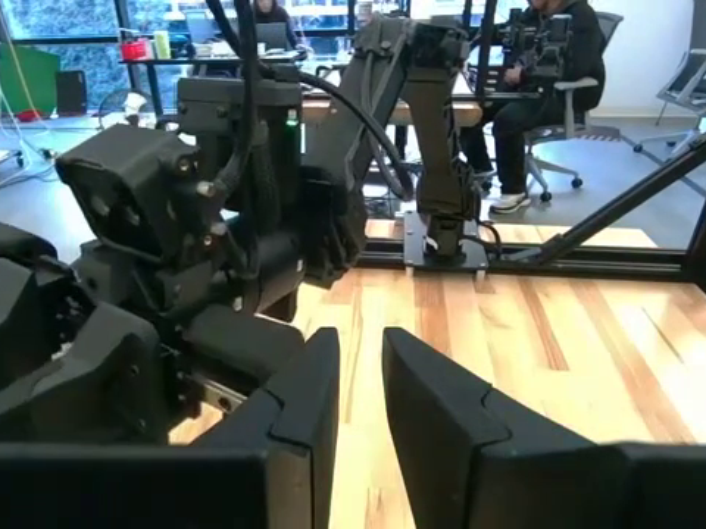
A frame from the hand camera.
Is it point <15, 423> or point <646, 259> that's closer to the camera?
Point <15, 423>.
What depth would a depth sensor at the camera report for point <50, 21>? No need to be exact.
Approx. 161in.
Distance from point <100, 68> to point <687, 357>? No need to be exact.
Approx. 197in.
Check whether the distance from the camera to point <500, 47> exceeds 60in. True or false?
True.
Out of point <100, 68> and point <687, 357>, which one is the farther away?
Point <100, 68>.
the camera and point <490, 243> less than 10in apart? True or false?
False.
